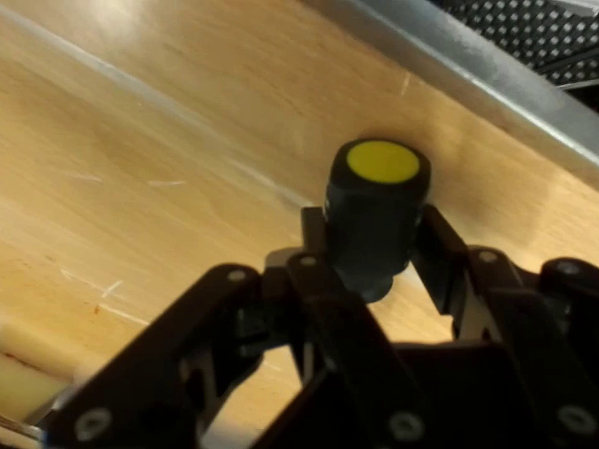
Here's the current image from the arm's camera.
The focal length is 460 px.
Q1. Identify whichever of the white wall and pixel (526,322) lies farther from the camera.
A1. no white wall visible

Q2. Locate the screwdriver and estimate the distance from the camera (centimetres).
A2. (382,163), 14.2 cm

